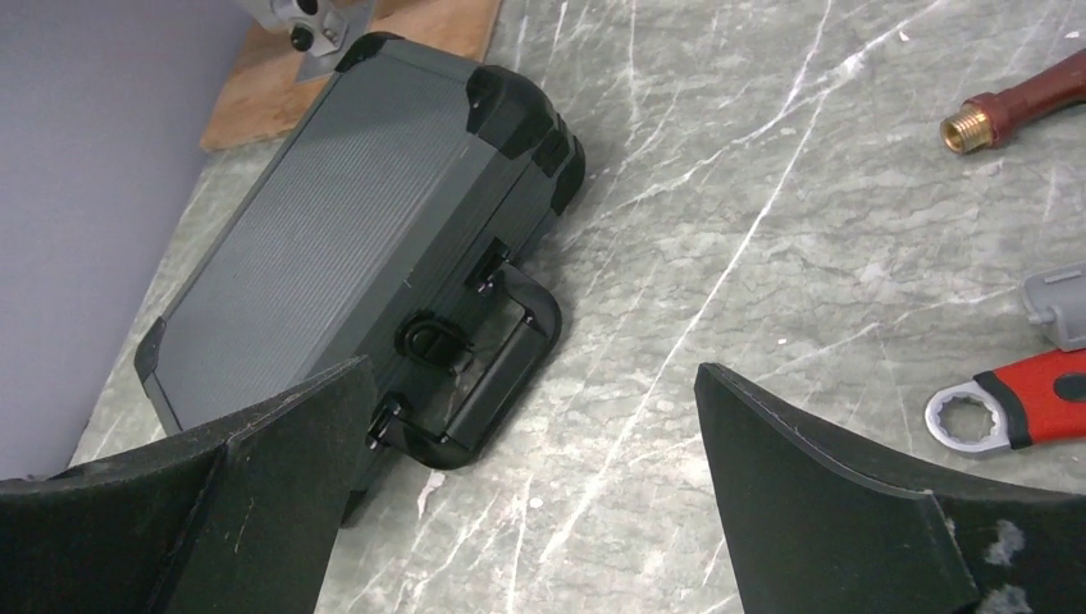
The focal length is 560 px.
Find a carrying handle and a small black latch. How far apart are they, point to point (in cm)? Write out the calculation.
Carrying handle: at (446, 450), depth: about 35.3 cm
Small black latch: at (432, 339), depth: about 35.2 cm
Gap across the image: about 7.2 cm
Depth gap = 35.3 - 35.2 = 0.1 cm
Straight-line distance = sqrt(gap across the image^2 + depth gap^2) = sqrt(7.2^2 + 0.1^2) = 7.2 cm
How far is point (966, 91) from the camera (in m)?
0.303
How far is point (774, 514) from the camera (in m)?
0.097
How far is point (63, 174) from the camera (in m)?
0.640
